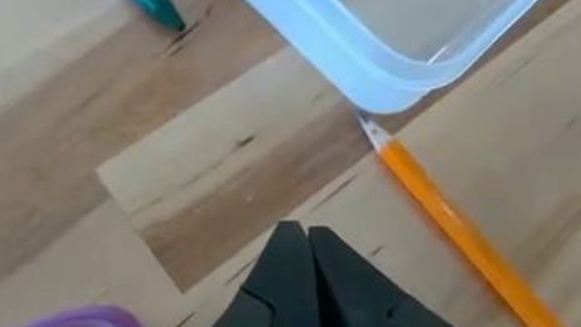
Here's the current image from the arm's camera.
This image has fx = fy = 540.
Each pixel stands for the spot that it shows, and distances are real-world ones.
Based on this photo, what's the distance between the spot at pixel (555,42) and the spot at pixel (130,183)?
approx 15.3 cm
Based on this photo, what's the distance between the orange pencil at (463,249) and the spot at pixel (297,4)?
approx 8.4 cm
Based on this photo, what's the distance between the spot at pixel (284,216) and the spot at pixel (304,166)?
approx 1.7 cm
